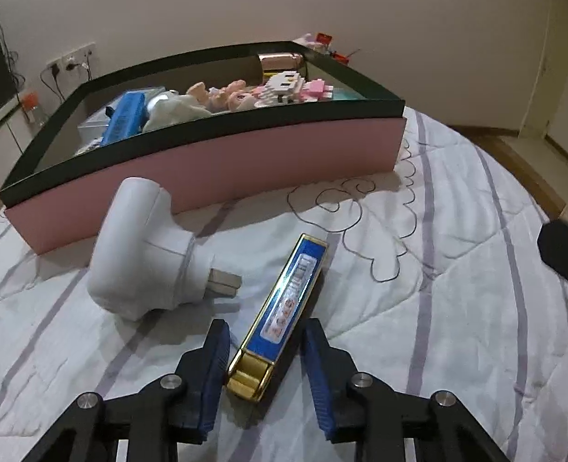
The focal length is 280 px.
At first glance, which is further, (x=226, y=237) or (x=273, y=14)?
(x=273, y=14)

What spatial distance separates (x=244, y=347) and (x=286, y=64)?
0.988 ft

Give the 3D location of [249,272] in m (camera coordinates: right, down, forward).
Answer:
(-0.017, 0.020, 0.139)

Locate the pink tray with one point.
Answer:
(224, 167)

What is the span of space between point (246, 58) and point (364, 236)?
0.926ft

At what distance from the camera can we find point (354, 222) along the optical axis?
0.17 metres

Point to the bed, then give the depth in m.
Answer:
[454,319], 0.121 m

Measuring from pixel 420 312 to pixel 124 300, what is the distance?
5.29 inches

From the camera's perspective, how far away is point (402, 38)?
4.037 ft

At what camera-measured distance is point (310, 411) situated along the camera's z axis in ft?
0.31

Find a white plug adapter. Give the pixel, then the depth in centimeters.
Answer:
(141, 255), 9.7 centimeters

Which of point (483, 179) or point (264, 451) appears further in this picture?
point (483, 179)

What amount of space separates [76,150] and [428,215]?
315mm

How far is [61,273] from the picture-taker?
135mm

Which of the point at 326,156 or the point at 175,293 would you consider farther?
the point at 326,156

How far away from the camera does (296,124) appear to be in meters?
0.15

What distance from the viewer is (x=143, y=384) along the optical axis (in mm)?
97

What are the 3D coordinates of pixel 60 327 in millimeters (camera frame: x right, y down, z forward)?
(-120, 50, 111)

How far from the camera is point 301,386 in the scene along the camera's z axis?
102mm

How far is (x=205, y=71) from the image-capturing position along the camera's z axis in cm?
30.2
